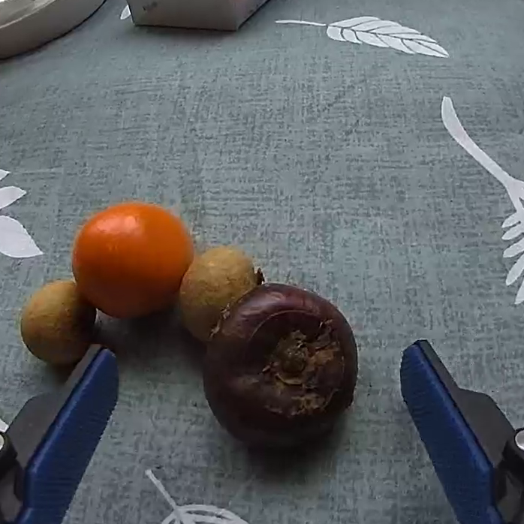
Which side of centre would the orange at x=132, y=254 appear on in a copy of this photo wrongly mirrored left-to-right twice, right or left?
left
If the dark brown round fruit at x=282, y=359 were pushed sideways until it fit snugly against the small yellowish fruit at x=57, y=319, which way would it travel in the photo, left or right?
left
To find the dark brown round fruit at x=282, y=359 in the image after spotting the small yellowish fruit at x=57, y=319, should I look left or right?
right
